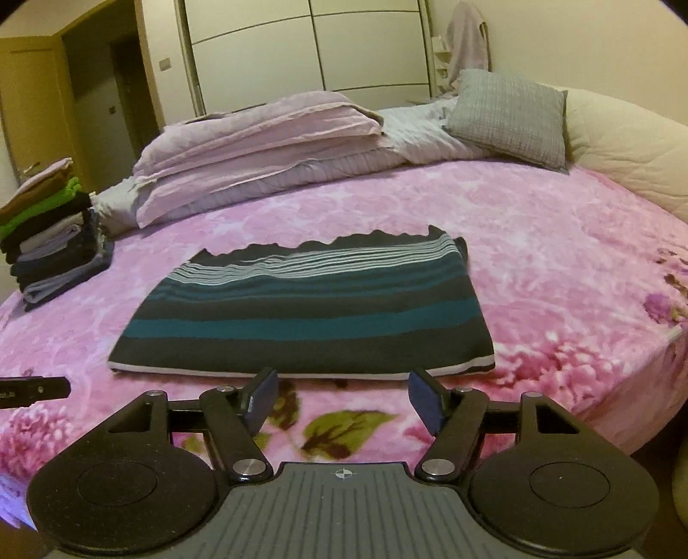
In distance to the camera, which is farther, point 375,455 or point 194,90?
point 194,90

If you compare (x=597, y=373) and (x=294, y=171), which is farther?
(x=294, y=171)

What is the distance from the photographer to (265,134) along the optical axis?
0.754 meters

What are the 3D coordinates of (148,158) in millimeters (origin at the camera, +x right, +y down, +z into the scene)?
(-565, -400, 731)

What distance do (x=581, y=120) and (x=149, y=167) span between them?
4.437 ft

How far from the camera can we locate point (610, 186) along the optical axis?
65.0 cm

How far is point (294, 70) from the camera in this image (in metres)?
1.761

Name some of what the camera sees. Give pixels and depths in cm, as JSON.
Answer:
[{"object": "grey cushion", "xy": [511, 116], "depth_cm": 78.5}]

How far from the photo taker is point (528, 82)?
0.788 metres

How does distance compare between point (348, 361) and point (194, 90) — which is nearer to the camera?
point (348, 361)

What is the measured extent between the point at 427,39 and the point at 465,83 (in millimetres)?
1392

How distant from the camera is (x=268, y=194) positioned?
0.841 m

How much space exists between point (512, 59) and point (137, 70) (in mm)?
3359

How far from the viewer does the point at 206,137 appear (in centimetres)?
73.9

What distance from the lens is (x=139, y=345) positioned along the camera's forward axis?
342 mm

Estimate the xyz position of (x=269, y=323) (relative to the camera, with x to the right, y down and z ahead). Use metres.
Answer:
(-0.083, 0.026, 0.342)

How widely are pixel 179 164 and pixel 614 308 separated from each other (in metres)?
1.005

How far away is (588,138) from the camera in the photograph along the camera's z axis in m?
0.717
